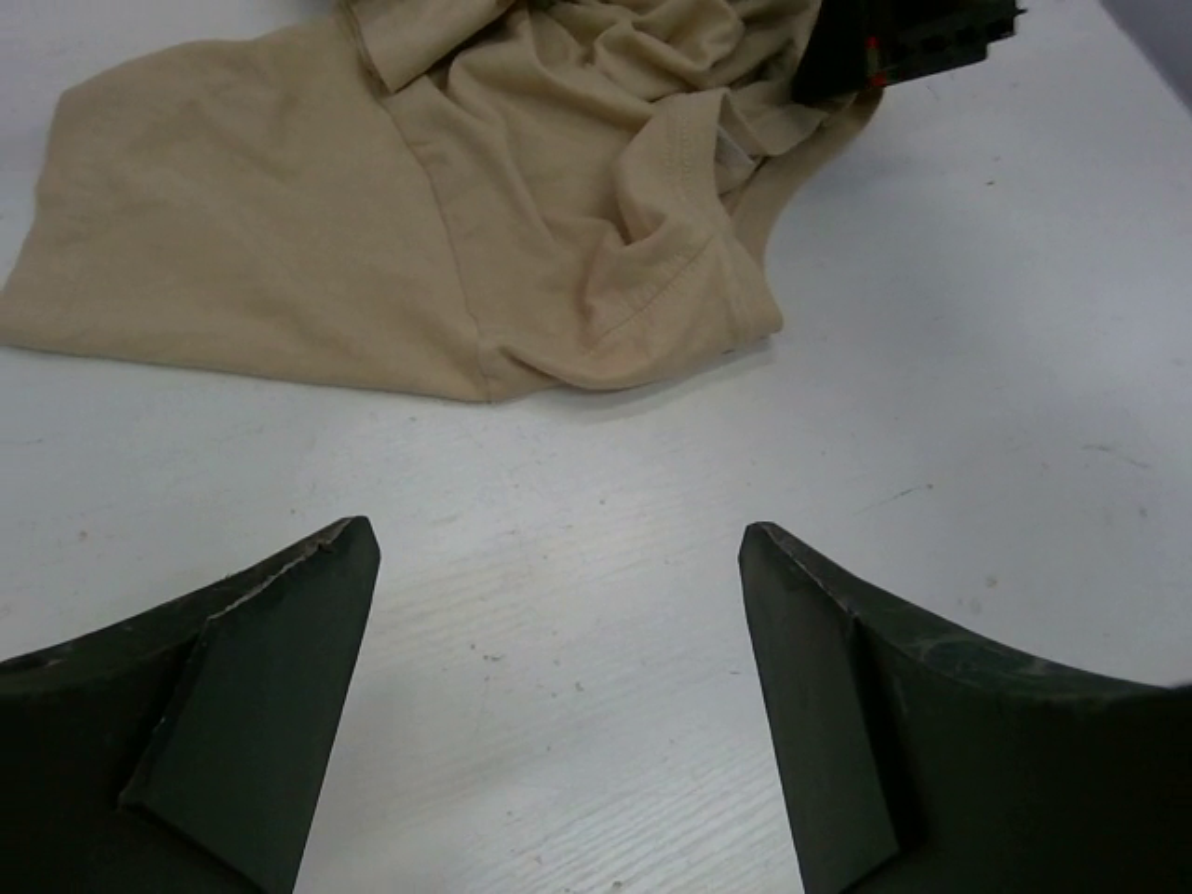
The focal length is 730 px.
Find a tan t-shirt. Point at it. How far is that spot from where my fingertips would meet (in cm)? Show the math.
Where the fingertips would meet: at (555, 536), depth ≈ 14.9 cm
Tan t-shirt: at (470, 200), depth ≈ 33.5 cm
Forward = object depth - fingertip depth = 33.5 - 14.9 = 18.6 cm
Right of the fingertips ≈ -4.6 cm
Down from the fingertips ≈ -13.3 cm
Straight-line distance = sqrt(forward^2 + right^2 + down^2) = sqrt(18.6^2 + (-4.6)^2 + (-13.3)^2) = 23.3 cm
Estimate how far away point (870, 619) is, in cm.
9.0
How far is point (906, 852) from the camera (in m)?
0.074
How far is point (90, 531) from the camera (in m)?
0.253
